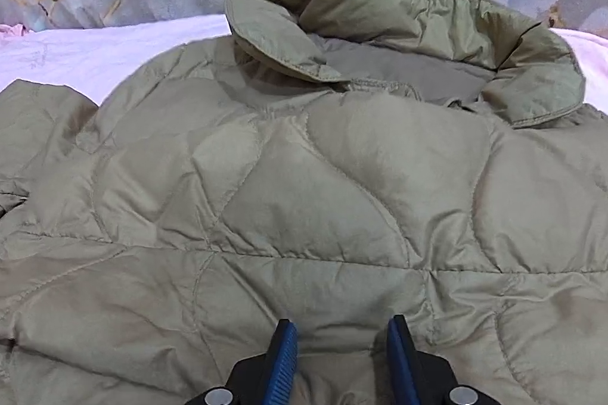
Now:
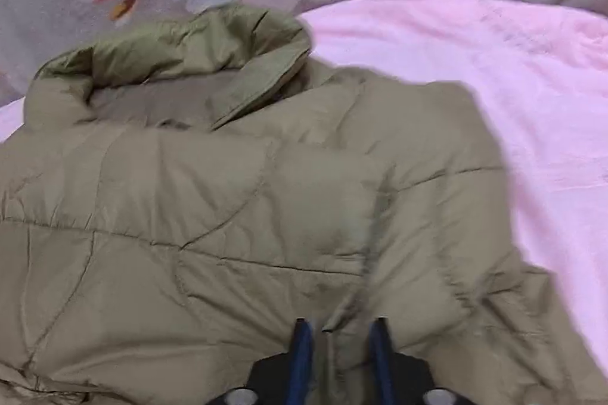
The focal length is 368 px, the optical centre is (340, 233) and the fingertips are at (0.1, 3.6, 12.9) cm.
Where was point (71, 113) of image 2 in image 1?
[302, 44]
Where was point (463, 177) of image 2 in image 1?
out of view
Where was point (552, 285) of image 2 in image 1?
out of view
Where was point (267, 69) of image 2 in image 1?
[569, 87]
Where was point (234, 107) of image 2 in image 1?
[540, 115]
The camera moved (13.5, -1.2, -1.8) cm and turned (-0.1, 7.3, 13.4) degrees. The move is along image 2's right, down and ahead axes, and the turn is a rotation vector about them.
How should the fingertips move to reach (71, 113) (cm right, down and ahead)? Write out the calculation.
Same point in image 1: (302, 44)
Lens distortion: too large to triangulate
Depth by eye ≈ 22.1 cm
Right of the camera ≈ -21.1 cm
Down from the camera ≈ -9.5 cm
From the fingertips = (right, down, depth) - fingertips = (-21.1, -9.5, 22.1) - (0.1, 3.6, 12.9) = (-21.2, -13.1, 9.2) cm
Between the fingers? no
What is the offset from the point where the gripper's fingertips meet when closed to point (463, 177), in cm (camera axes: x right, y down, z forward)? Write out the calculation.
Same point in image 1: out of view, so can't triangulate
Depth by eye ≈ 16.1 cm
Right of the camera ≈ 5.7 cm
Down from the camera ≈ -2.6 cm
From the fingertips = (right, down, depth) - fingertips = (5.7, -2.6, 16.1) - (0.1, 3.6, 12.9) = (5.6, -6.2, 3.2) cm
Between the fingers? no
